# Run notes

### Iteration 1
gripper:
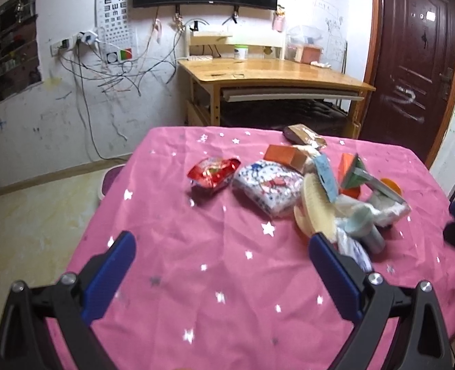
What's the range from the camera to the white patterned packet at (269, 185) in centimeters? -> About 22.5 centimeters
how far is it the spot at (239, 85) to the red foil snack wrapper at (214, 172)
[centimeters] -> About 70.7 centimeters
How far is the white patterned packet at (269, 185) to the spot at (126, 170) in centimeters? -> About 19.3 centimeters
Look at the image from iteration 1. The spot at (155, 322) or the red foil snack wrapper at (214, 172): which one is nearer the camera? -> The spot at (155, 322)

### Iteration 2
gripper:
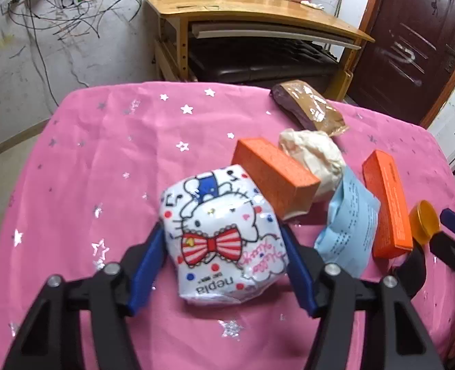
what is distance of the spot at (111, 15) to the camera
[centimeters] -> About 73.6 centimeters
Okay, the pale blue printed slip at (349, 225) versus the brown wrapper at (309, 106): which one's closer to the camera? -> The pale blue printed slip
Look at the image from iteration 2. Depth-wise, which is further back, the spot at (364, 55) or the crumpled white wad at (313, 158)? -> The spot at (364, 55)

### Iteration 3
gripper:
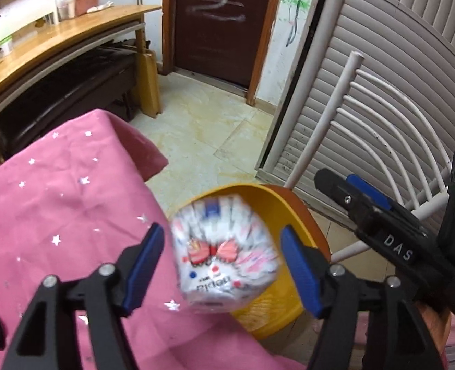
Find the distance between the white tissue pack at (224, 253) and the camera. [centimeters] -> About 10.7 centimeters
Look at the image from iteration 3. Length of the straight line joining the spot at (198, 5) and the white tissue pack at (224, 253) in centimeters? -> About 172.0 centimeters

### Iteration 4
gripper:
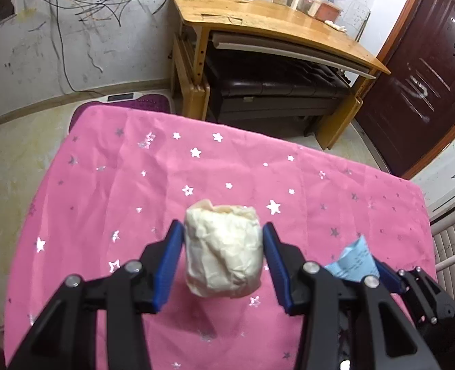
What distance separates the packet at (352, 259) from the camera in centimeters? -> About 14.1 centimeters
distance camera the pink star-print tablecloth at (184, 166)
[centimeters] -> About 20.5 centimeters
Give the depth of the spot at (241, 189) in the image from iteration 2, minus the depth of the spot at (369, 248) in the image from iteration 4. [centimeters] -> -9.1 centimeters
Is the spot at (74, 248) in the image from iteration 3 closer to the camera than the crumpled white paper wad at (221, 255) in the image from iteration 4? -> No
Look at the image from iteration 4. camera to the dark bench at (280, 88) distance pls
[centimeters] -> About 85.0 centimeters
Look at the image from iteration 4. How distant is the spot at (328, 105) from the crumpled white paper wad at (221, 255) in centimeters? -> About 125.0 centimeters
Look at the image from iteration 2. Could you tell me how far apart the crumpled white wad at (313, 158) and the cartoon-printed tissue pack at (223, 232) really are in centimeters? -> About 7.4 centimeters
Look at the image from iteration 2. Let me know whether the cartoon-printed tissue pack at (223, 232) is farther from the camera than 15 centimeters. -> No
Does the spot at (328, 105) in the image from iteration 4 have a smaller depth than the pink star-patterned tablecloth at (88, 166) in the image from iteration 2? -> No
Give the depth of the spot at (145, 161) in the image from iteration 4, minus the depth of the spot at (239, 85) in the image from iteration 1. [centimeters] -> -61.8 centimeters
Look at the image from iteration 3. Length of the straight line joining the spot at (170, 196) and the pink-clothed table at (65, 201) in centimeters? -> About 87.0 centimeters
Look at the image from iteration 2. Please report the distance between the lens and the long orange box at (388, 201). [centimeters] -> About 12.3 centimeters
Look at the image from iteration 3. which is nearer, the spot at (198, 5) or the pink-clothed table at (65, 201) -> The pink-clothed table at (65, 201)
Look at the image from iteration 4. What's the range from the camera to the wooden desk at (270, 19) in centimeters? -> About 62.9 centimeters
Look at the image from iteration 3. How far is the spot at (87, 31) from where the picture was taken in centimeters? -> About 53.3 centimeters
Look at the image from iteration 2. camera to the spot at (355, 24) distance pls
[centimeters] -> About 111.8 centimeters
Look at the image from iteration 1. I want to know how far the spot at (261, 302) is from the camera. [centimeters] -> About 14.9 centimeters
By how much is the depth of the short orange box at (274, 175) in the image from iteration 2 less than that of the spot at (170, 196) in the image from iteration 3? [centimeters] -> 91.3 centimeters
